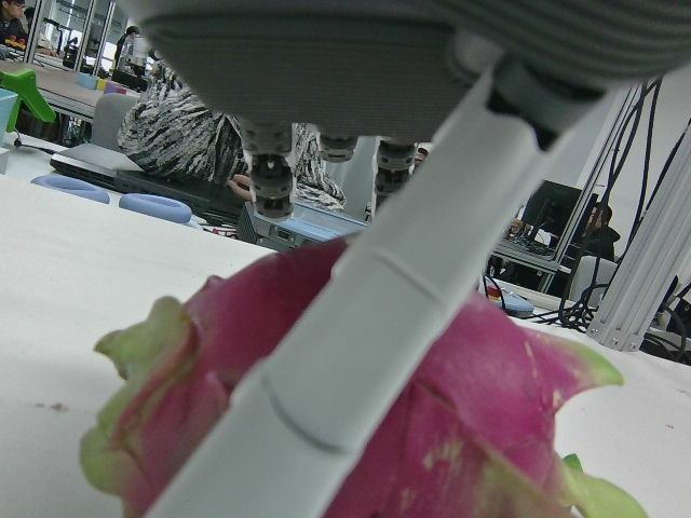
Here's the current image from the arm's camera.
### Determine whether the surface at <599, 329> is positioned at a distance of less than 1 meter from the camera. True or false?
True

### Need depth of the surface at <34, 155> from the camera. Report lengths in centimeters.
It's roughly 89.3 centimeters from the lens.

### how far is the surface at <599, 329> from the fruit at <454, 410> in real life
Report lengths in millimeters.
The distance is about 636 millimeters.

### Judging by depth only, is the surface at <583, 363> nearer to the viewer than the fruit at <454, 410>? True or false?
False

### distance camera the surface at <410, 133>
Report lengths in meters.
Looks like 0.103 meters.

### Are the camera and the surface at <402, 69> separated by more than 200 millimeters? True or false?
False

